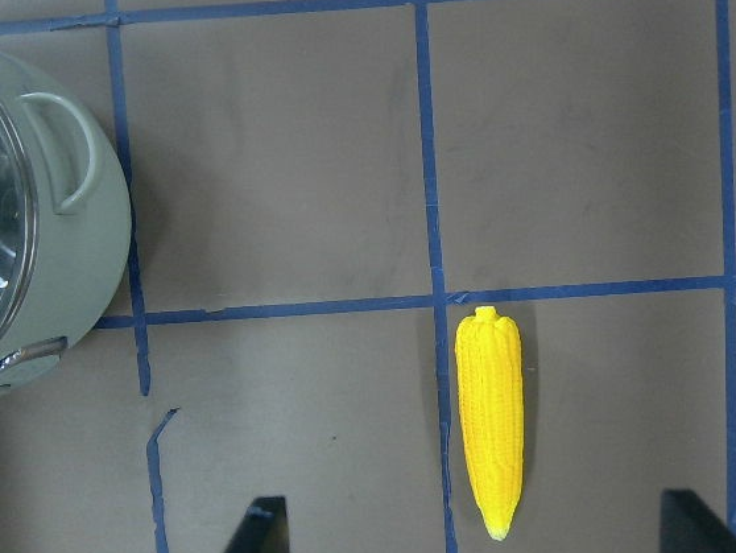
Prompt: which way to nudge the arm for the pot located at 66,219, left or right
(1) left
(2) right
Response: (1) left

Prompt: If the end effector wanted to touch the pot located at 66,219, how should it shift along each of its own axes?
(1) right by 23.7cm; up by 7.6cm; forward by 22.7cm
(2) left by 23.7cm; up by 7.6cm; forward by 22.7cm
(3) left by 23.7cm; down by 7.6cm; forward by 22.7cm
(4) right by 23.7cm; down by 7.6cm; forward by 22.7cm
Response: (2) left by 23.7cm; up by 7.6cm; forward by 22.7cm

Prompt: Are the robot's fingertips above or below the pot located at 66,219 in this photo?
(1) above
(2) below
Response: (2) below

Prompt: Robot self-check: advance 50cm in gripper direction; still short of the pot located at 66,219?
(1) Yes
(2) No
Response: (2) No

